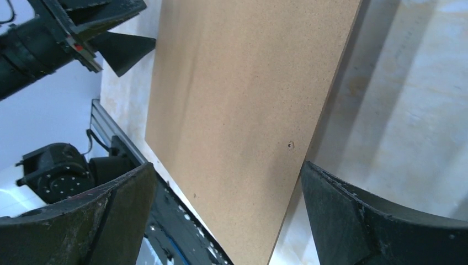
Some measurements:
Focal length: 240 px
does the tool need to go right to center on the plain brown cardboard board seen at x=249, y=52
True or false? True.
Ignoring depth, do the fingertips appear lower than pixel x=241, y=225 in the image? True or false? False.
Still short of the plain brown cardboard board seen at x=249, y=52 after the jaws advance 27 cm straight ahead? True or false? False.
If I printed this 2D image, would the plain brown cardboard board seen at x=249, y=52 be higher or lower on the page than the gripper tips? Higher.
